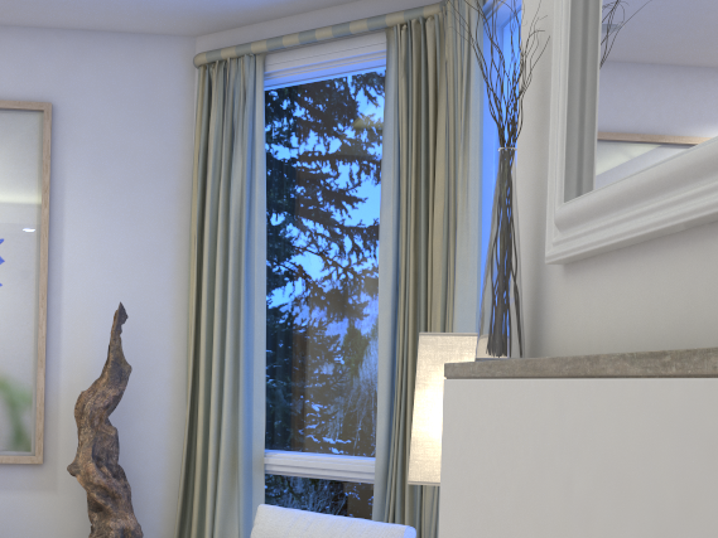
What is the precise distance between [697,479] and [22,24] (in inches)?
159

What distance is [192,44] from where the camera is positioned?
15.4 ft

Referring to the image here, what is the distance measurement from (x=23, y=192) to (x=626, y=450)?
12.1 feet

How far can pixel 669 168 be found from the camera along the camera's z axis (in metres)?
1.32

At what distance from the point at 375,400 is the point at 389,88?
3.67ft

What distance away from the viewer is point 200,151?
4.52 metres

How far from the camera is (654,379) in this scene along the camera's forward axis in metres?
1.17

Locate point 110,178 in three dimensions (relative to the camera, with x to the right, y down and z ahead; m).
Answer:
(-1.02, -0.37, 4.58)

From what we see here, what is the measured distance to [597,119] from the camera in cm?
163

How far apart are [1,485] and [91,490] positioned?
46cm

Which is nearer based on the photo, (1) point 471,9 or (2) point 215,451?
(1) point 471,9

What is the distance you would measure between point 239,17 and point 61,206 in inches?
40.5

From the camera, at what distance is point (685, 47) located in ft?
4.51

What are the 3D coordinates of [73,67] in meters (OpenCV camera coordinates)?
(-1.16, -0.82, 4.59)

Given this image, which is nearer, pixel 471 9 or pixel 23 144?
pixel 471 9

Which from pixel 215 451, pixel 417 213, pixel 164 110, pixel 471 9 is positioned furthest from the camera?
pixel 164 110

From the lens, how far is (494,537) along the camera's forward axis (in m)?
1.66

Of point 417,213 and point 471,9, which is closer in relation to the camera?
point 471,9

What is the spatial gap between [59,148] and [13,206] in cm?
30

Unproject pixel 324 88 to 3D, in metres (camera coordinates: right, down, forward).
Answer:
(-0.14, -0.68, 4.40)

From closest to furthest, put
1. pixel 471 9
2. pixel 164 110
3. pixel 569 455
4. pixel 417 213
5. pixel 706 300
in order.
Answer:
1. pixel 706 300
2. pixel 569 455
3. pixel 471 9
4. pixel 417 213
5. pixel 164 110

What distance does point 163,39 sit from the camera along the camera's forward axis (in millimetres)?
4668

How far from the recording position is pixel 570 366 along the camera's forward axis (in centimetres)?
141
